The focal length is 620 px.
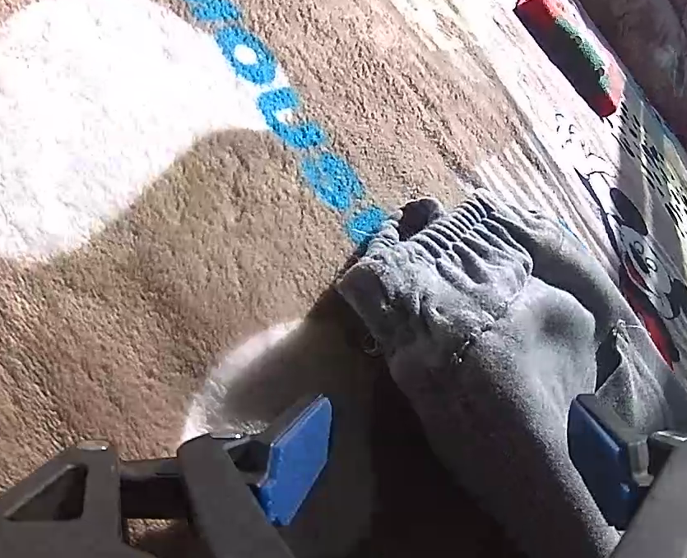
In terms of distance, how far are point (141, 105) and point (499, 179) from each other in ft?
0.775

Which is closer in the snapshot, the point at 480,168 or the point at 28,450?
the point at 28,450

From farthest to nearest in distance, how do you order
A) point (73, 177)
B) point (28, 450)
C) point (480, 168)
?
point (480, 168) → point (73, 177) → point (28, 450)

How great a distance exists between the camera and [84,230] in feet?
0.495

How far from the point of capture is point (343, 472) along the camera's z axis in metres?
0.171

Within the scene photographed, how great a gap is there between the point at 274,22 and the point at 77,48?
4.29 inches

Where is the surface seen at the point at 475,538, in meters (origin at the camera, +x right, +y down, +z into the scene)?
(0.041, 0.086, 0.187)

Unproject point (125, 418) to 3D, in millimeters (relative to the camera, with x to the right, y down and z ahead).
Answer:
(-53, 33, 137)

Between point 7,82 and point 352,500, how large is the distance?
0.154 metres

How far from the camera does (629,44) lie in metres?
1.233

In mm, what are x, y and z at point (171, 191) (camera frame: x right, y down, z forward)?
(-51, -25, 176)

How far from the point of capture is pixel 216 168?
0.637 feet

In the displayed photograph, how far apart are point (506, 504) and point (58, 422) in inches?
4.85

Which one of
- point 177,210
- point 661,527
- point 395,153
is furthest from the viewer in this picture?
point 395,153

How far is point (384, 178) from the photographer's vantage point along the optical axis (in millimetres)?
262

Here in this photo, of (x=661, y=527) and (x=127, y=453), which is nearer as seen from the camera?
(x=661, y=527)

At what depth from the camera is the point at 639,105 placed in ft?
3.404

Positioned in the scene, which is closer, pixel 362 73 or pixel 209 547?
pixel 209 547

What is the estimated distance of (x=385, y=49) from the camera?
12.87 inches

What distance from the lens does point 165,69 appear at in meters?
0.196

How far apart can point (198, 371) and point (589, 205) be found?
0.402 m

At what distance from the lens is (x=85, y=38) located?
17.5 cm

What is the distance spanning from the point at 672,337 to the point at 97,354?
0.463m
